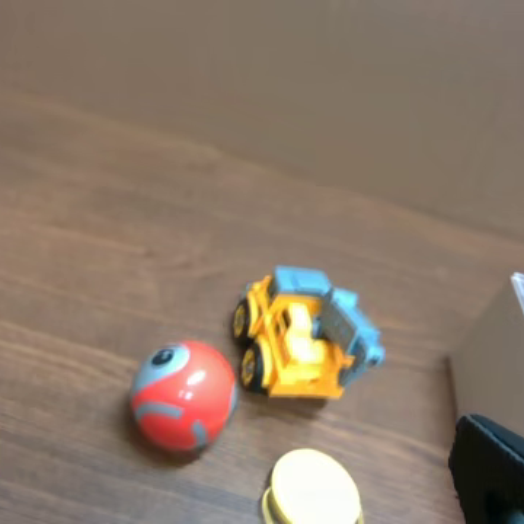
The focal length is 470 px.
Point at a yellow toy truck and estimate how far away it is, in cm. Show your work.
Position in the image: (304, 334)
Edge pixels: (305, 397), (310, 270)
Size in the image = √((310 - 305)² + (397 - 270)²) = 127 px
Actual size ≈ 8.4 cm
Distance = focal length × actual size / size in the image = 470 × 8.4 / 127 = 31.1 cm
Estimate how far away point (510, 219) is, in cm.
61.6
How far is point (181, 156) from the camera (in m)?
0.567
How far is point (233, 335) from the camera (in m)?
0.354
